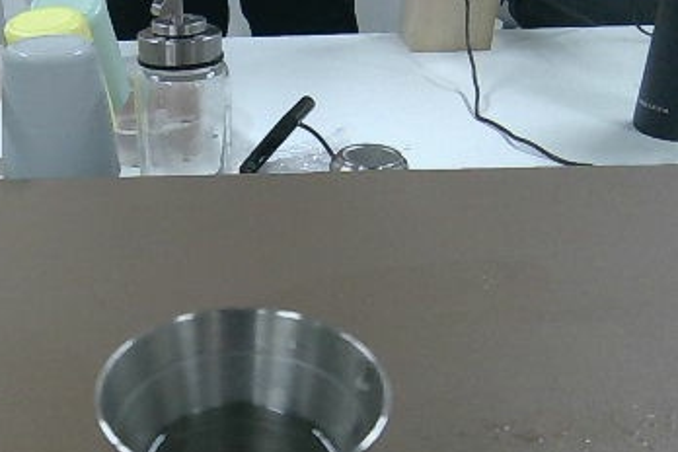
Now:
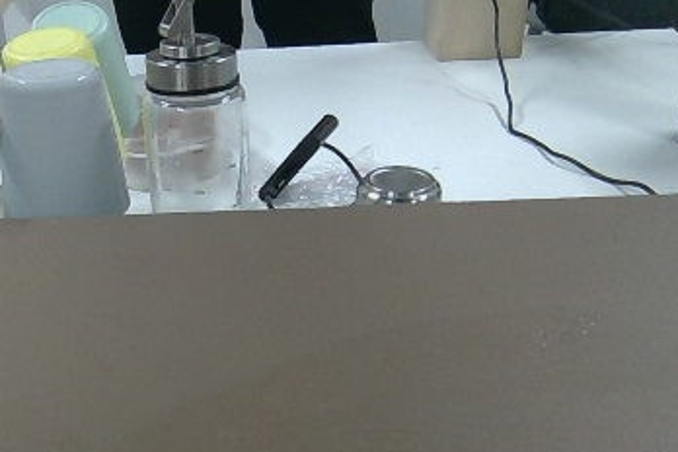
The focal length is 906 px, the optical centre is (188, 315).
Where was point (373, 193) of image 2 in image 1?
[344, 167]
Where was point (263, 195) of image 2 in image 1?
[244, 170]
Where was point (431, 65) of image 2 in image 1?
[405, 55]
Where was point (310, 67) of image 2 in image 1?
[291, 55]
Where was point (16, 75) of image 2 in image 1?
[18, 48]
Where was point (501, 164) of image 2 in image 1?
[466, 147]
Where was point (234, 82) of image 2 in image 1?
[219, 59]
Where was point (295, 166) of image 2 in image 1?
[273, 143]
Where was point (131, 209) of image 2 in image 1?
[123, 173]
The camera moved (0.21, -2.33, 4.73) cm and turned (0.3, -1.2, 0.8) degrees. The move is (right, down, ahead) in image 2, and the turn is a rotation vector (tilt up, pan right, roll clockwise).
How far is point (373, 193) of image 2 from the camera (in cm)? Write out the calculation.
Same point in image 1: (344, 167)
Lens distortion: small
Corrected for the turn = (344, 167) rotated by (-0.3, 1.2, -0.8) degrees = (361, 169)
Disparity in y = 169 - 193 = -24 px
Pixels from centre = 169 - 315 = -146 px
Depth = (focal length * move down - pixels from centre * move ahead) / disparity = (906 * (-2.33) - (-146) * 4.73) / (-24) = (-2110.98 - (-690.58)) / (-24) = -1420.4 / (-24) = 59.2 cm
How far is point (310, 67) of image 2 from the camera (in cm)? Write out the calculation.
Same point in image 1: (291, 55)
Lens distortion: small
Corrected for the turn = (291, 55) rotated by (-0.3, 1.2, -0.8) degrees = (306, 58)
Disparity in y = 58 - 67 = -9 px, too small to triangulate
Depth ~ 102.1 cm
